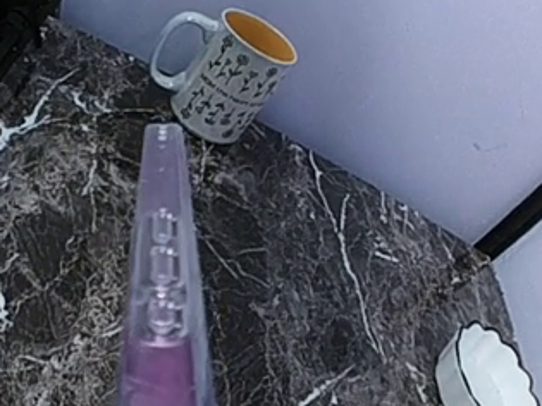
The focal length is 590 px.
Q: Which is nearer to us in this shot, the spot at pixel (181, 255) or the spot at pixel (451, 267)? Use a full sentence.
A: When the spot at pixel (181, 255) and the spot at pixel (451, 267) are compared by distance to the camera, the closer is the spot at pixel (181, 255).
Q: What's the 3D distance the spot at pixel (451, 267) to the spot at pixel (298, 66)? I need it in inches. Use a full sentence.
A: The segment joining the spot at pixel (451, 267) and the spot at pixel (298, 66) has a length of 13 inches.
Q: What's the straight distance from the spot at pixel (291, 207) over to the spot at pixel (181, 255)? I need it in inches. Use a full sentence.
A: The vector from the spot at pixel (291, 207) to the spot at pixel (181, 255) has a length of 21 inches.
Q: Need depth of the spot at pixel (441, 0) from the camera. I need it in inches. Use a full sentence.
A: Looking through the camera, the spot at pixel (441, 0) is about 26 inches away.
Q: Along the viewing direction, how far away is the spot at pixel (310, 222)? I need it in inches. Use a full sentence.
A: The camera sees the spot at pixel (310, 222) at a depth of 25 inches.
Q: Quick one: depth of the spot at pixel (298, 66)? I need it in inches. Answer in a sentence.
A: The distance from the camera to the spot at pixel (298, 66) comes out to 28 inches.
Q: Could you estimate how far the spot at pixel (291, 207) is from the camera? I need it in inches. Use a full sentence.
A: From where the picture was taken, the spot at pixel (291, 207) is about 24 inches away.
